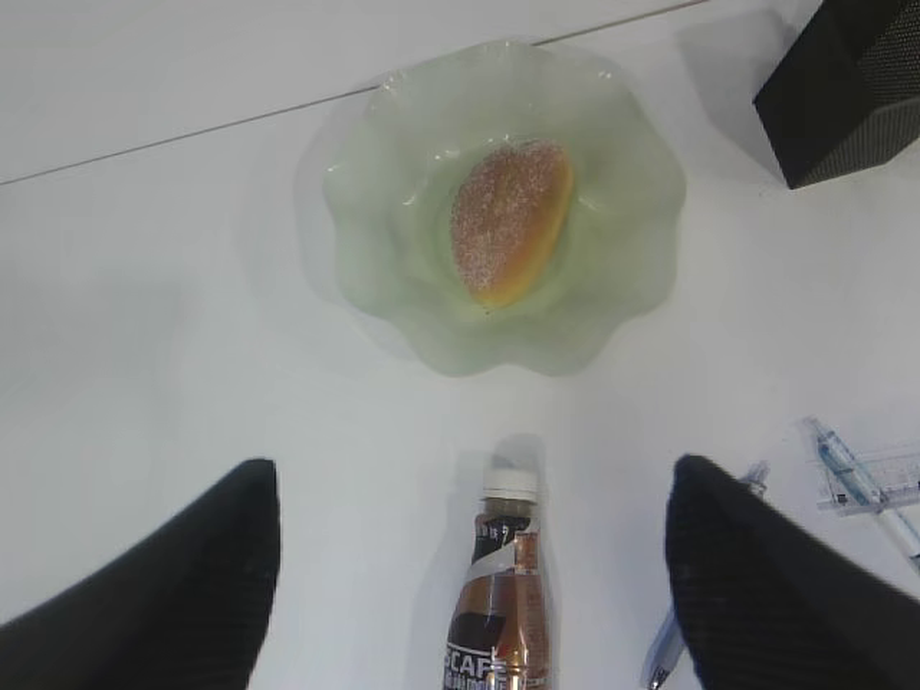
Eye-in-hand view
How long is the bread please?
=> ~0.103 meters
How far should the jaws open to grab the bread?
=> ~0.068 meters
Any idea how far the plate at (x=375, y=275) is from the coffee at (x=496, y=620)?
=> ~0.210 meters
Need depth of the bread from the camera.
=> ~0.413 meters
